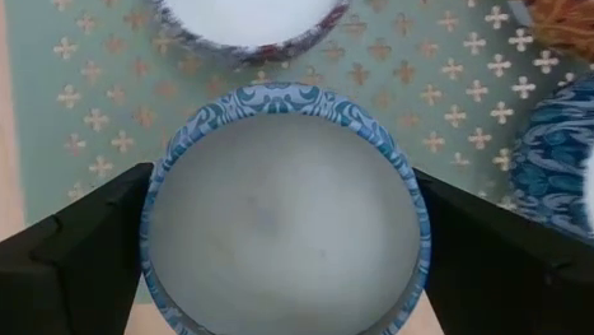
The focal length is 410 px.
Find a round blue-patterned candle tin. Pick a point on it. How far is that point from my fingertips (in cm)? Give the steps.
Where the fingertips would meet: pixel (277, 183), depth ≈ 10.9 cm
Round blue-patterned candle tin: pixel (285, 237), depth ≈ 8.3 cm
Forward = object depth − fingertip depth = 8.3 − 10.9 = -2.6 cm
Right of the fingertips ≈ -0.1 cm
Down from the fingertips ≈ 0.7 cm
Distance = √(forward² + right² + down²) = √((-2.6)² + (-0.1)² + 0.7²) = 2.7 cm
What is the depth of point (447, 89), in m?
0.137
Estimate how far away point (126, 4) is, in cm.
13.4
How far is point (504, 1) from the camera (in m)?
0.136
